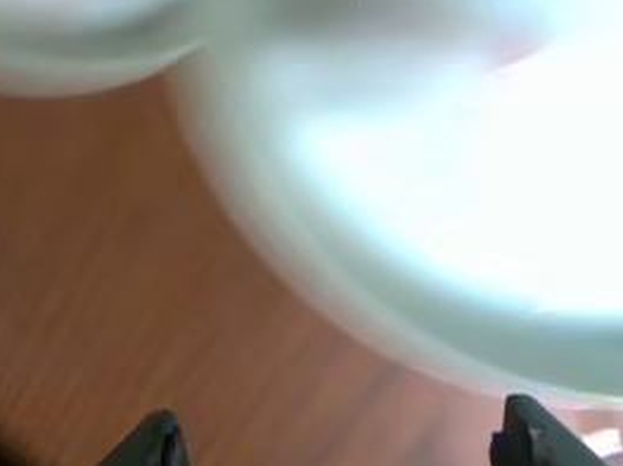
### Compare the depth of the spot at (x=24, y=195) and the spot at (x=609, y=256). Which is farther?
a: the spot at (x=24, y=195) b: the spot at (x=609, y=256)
a

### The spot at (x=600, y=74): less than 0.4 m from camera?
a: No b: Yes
b

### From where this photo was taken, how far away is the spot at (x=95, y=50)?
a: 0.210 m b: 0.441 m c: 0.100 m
a

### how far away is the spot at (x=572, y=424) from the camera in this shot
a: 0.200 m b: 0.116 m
a

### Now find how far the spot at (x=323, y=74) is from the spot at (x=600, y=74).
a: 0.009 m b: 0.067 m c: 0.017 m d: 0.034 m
b

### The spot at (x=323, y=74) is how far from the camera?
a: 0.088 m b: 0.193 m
b

